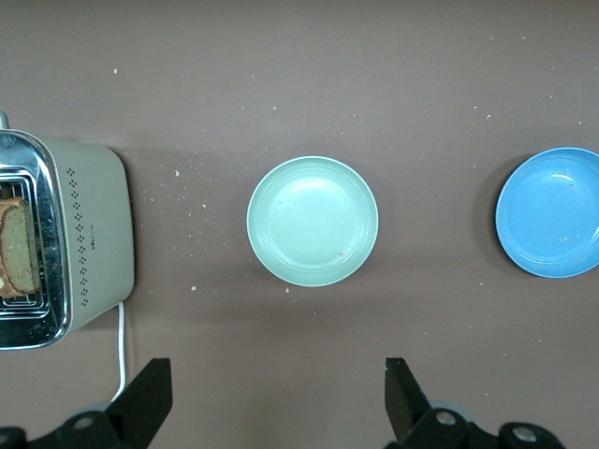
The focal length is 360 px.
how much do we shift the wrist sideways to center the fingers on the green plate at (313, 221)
right 26 millimeters
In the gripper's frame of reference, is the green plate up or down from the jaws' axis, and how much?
up 38 millimeters
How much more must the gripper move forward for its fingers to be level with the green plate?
406 millimeters
